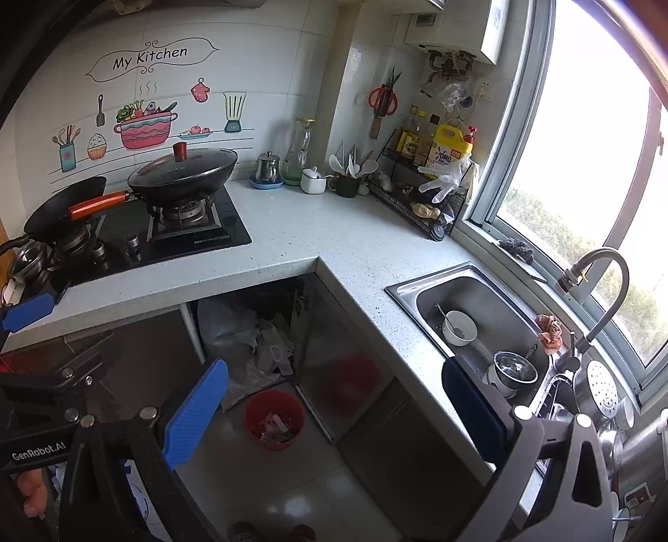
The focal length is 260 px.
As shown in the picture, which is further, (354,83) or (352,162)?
(352,162)

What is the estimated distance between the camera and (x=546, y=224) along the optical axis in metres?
0.623

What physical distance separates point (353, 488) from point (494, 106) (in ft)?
4.910

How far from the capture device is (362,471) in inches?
28.84

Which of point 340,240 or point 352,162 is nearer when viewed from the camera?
point 340,240

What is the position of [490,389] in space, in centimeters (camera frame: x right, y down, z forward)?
(5.5, 3.9, 7.3)

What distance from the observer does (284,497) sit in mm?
710

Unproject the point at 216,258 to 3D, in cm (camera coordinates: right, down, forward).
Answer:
(-26.4, -5.3, 51.8)

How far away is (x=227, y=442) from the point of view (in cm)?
83.2

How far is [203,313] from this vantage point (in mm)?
716

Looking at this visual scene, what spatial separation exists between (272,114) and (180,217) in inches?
20.60

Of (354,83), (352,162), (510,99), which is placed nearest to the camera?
(510,99)

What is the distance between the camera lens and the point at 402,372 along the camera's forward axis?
420mm

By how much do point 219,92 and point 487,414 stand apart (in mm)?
986

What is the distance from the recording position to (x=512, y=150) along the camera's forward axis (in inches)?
24.15

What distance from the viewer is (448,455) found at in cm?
37.2

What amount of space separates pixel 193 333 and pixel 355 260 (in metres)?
0.468
